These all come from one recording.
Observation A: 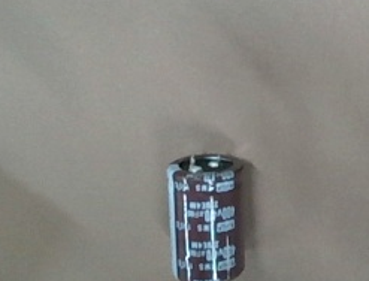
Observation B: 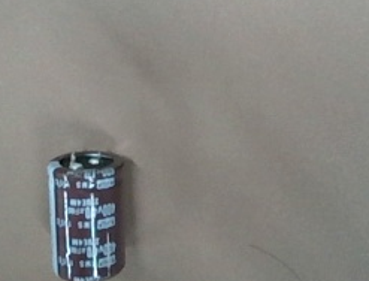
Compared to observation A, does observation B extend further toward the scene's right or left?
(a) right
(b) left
a
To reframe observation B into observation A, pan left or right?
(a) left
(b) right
a
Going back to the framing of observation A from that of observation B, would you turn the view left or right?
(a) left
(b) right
a
